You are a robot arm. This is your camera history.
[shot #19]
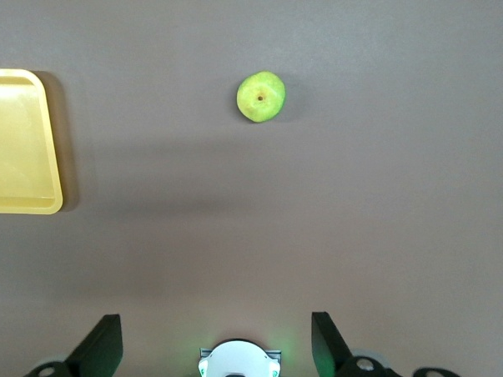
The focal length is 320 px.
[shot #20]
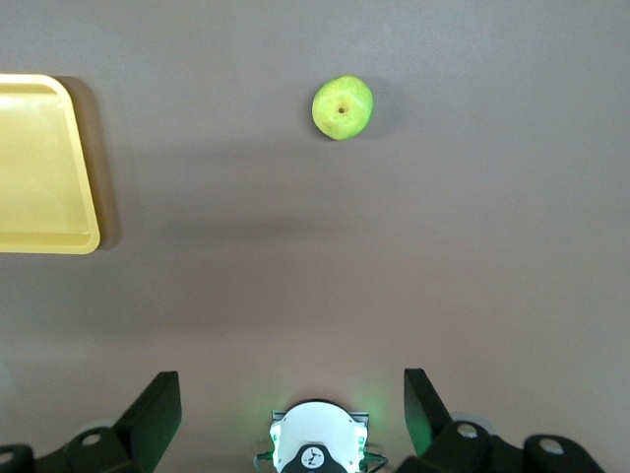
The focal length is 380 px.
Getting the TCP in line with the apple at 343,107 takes 0.05 m right and 0.18 m up.
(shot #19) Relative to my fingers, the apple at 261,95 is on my right.
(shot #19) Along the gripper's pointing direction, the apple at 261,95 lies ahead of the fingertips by 0.36 m.
